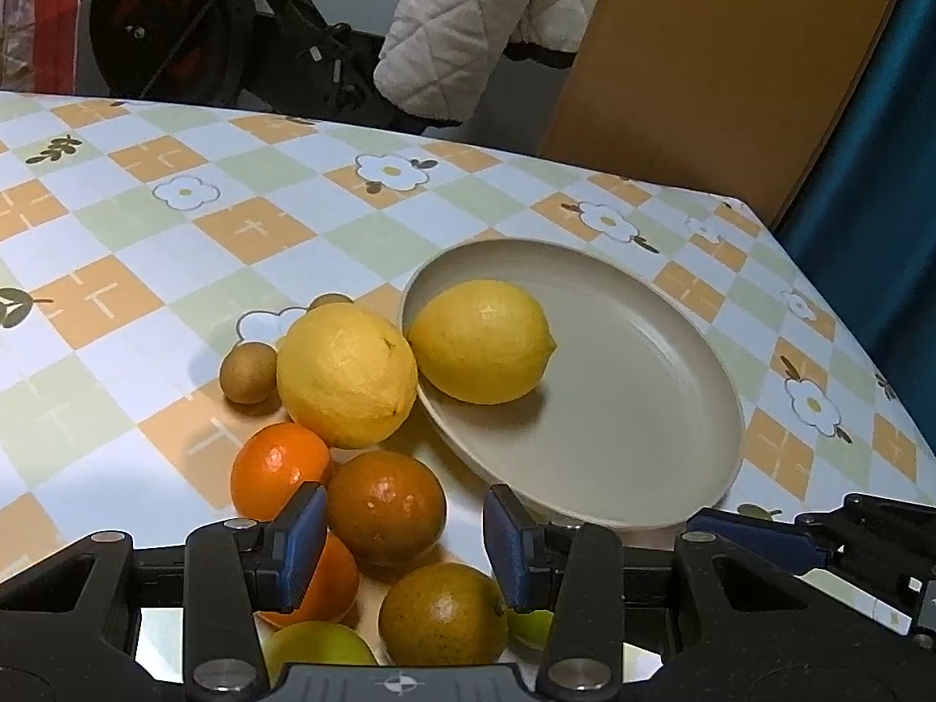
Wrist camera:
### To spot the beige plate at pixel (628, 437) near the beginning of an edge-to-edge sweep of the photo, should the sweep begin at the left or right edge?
right

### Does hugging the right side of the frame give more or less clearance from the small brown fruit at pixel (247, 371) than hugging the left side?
more

